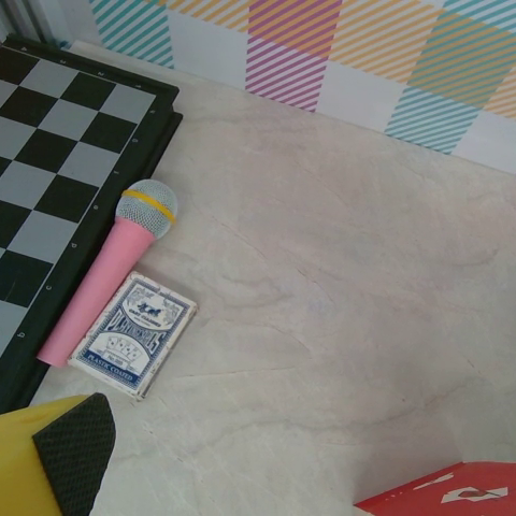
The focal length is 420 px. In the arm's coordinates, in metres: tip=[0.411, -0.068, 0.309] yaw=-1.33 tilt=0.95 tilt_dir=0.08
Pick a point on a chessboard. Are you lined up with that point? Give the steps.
Chessboard: at (43, 162)
Going straight down, the gripper lands at: (244, 461)
Gap right in the image: about -0.199 m
Gap up in the image: about 0.241 m
Image right, in the arm's axes = (cos(yaw), sin(yaw)) = (cos(-1.33), sin(-1.33)) = (0.238, -0.971)
Image up, in the arm's axes = (-sin(yaw), cos(yaw)) = (0.971, 0.238)
Move = gap right * image right + gap up * image up = -0.199 * (0.238, -0.971) + 0.241 * (0.971, 0.238) = (0.187, 0.251) m
Goal = tip + move = (0.411, -0.068) + (0.187, 0.251) = (0.598, 0.183) m
Distance to move = sqrt(0.187^2 + 0.251^2) = 0.313 m
Lined up (within 0.02 m)? 0.313 >= 0.02, so no
